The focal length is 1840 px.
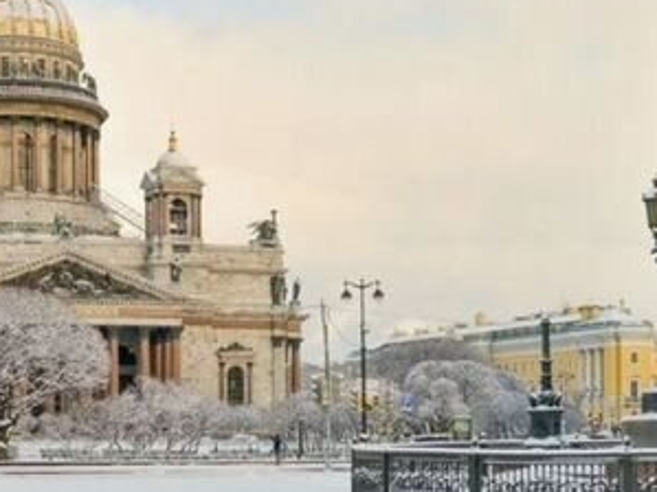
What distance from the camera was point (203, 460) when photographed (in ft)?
231

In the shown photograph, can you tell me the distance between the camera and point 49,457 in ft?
239

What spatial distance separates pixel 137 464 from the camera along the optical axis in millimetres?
65322

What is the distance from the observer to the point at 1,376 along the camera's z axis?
2965 inches

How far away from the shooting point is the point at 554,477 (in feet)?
85.5

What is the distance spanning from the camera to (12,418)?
7498 centimetres

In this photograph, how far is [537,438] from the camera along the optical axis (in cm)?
3867

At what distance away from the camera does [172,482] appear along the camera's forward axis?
4759 cm

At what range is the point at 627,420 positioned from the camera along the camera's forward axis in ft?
108

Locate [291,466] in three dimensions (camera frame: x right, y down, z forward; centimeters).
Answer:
(-126, 746, 6241)
